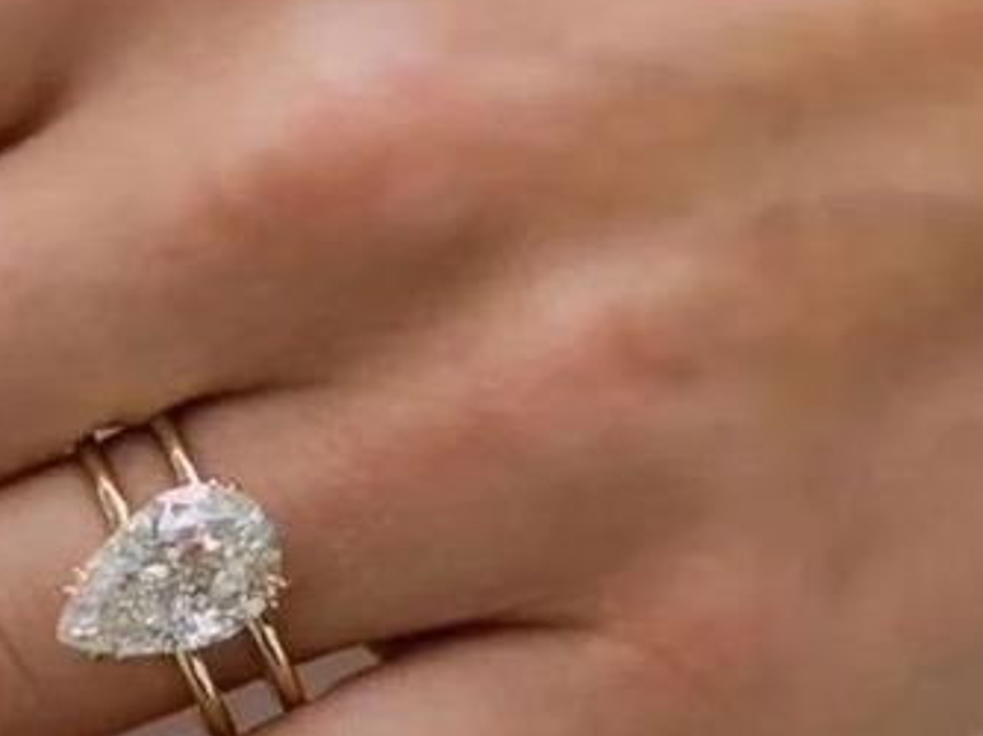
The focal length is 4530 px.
Please report the distance between the lens and the ring located at column 181, row 578. Measure in centimeters. Tell me briefly.
About 27.4 centimeters from the camera.
Confirm or deny: the ring located at column 181, row 578 is wider than 5 centimeters. Yes or no?
no
Compute the real length of the gold band located at column 254, row 628. Measure in centimeters. Tell me briefly.
Roughly 2.0 centimeters at its longest.
Can you measure the ring located at column 181, row 578 to the gold band located at column 254, row 628? Measure in centimeters. Tell me briefly.
Around 0.6 centimeters.
